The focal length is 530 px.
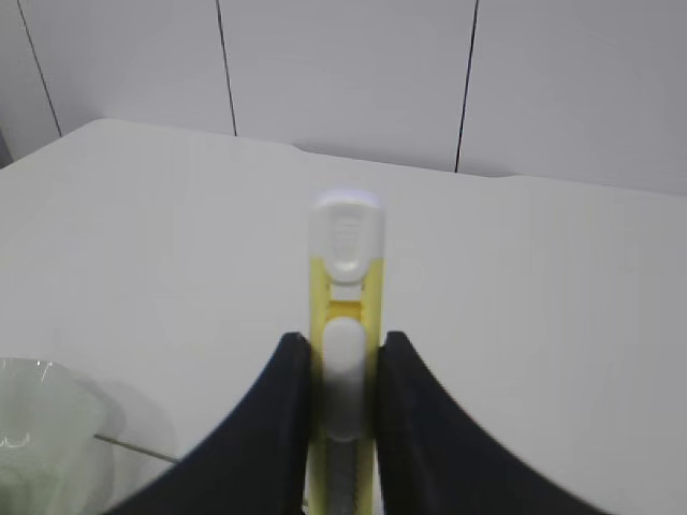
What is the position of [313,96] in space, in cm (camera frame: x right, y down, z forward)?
(-5.2, -23.5, 87.6)

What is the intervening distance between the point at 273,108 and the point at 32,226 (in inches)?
16.25

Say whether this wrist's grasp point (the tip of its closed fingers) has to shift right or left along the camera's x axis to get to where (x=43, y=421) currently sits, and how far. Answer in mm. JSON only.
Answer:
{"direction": "left", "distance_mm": 242}

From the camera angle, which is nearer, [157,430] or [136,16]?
[157,430]

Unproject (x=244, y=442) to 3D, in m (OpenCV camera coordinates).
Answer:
(-0.014, 0.029, 0.076)

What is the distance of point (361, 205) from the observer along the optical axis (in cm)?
10.1

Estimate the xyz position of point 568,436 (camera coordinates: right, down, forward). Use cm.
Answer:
(18.3, 16.3, 43.6)

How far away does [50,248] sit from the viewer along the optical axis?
0.670 m

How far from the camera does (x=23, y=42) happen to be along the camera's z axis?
3.209 ft

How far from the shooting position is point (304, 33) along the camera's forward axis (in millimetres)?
824

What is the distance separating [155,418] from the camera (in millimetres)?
457

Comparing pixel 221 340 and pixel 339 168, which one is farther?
pixel 339 168

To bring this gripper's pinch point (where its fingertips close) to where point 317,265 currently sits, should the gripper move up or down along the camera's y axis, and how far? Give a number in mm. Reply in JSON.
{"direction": "up", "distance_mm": 20}

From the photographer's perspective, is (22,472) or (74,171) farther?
(74,171)

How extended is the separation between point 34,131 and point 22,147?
6.8 cm

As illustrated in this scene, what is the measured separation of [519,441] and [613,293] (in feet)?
0.792

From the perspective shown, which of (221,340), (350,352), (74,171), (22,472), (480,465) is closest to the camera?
(480,465)

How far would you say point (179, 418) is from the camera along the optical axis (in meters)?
0.457

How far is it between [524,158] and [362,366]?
0.786 metres

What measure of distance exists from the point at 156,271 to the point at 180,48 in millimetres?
454

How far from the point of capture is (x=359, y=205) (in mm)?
102

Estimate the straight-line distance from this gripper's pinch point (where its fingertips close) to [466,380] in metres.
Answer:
0.398

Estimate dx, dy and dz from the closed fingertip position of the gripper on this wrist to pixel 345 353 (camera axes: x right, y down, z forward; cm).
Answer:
(0.1, -0.2, -1.6)

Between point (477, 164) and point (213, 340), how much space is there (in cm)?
52.4

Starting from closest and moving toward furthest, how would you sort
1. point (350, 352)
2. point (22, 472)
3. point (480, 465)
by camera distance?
point (480, 465) < point (350, 352) < point (22, 472)

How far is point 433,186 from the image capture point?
0.803m

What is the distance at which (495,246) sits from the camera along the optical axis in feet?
2.193
